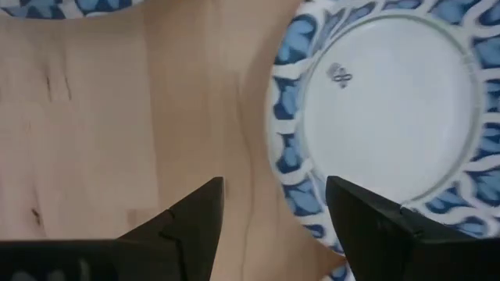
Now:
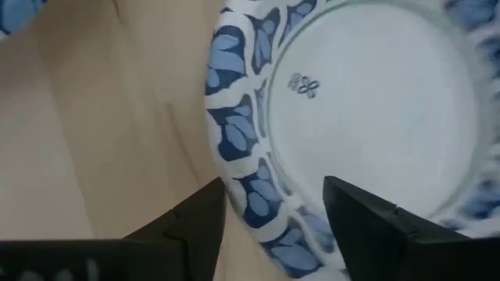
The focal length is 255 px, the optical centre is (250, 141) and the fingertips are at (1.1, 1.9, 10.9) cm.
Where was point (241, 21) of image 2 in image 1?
[319, 13]
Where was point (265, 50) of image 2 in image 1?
[322, 39]
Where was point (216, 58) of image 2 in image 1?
[291, 38]
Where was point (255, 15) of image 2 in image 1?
[331, 11]
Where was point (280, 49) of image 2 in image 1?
[331, 41]
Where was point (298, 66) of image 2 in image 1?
[340, 58]
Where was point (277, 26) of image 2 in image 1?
[338, 22]
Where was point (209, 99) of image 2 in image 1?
[277, 68]
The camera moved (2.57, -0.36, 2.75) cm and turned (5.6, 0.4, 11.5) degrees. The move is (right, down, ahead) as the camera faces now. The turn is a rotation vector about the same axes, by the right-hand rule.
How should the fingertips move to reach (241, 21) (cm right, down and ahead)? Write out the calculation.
Match in image 1: (319, 13)
Lens distortion: small
Corrected for the turn = (319, 13) rotated by (-5.6, -0.4, -11.5) degrees = (291, 33)
Parallax in x = 291 - 241 = 50 px
Pixels from centre = 291 - 250 = 41 px
Depth = (focal length · move right - pixels from centre · move ahead) / parallax = (255 · 2.57 - 41 · 2.75) / 50 = (655.35 - 112.75) / 50 = 542.6 / 50 = 10.9 cm
Right of the camera = (x - centre x) · depth / focal length = (241 - 250) · 10.9 / 255 = -0.4 cm
Down from the camera = (y - centre y) · depth / focal length = (21 - 141) · 10.9 / 255 = -5.1 cm
From the fingertips = (right, down, depth) - fingertips = (-0.4, -5.1, 10.9) - (1.1, 1.9, 10.9) = (-1.5, -7.0, 0.0) cm
Between the fingers? no
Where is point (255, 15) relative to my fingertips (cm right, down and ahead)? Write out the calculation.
Match in image 1: (331, 11)
Lens distortion: small
Corrected for the turn = (331, 11) rotated by (-5.6, -0.4, -11.5) degrees = (302, 29)
Parallax in x = 302 - 255 = 47 px
Pixels from centre = 302 - 250 = 52 px
Depth = (focal length · move right - pixels from centre · move ahead) / parallax = (255 · 2.57 - 52 · 2.75) / 47 = (655.35 - 143) / 47 = 512.35 / 47 = 10.9 cm
Right of the camera = (x - centre x) · depth / focal length = (255 - 250) · 10.9 / 255 = 0.2 cm
Down from the camera = (y - centre y) · depth / focal length = (15 - 141) · 10.9 / 255 = -5.4 cm
From the fingertips = (right, down, depth) - fingertips = (0.2, -5.4, 10.9) - (1.1, 1.9, 10.9) = (-0.9, -7.3, 0.0) cm
Between the fingers? no
